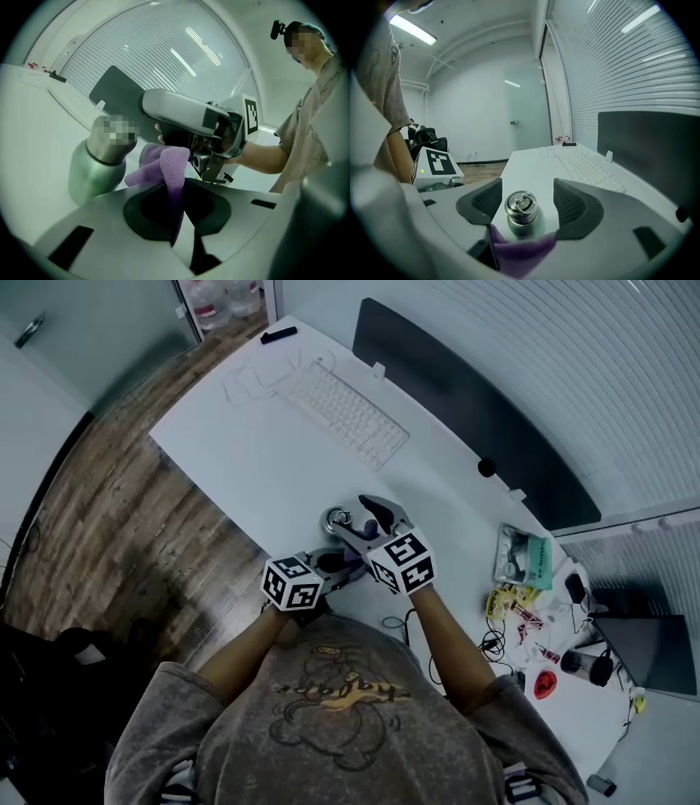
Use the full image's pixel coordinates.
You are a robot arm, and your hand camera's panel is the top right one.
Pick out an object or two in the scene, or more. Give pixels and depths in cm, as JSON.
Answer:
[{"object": "upright bottle", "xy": [521, 214], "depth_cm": 9.7}]

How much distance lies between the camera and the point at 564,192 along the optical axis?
0.067 metres

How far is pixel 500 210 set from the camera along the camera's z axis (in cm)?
21.0

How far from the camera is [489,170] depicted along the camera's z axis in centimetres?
195.4

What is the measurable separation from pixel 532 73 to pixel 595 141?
5.989ft

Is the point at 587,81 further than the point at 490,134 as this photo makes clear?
No

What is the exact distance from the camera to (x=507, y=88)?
1.694m

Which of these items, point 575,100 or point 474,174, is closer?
point 575,100

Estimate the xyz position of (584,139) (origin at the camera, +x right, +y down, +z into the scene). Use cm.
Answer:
(47.2, 0.5, 60.4)

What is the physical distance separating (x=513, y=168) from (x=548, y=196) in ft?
0.898

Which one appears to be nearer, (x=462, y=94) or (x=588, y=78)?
(x=588, y=78)

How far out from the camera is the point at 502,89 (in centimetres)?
171.5

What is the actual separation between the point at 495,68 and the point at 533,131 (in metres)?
1.849

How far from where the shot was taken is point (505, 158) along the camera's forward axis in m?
2.134

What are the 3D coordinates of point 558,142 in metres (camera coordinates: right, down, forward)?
(0.751, 0.067, 1.895)

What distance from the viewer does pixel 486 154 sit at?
213.3 centimetres

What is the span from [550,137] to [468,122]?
216.0 centimetres

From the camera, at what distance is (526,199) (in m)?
0.114
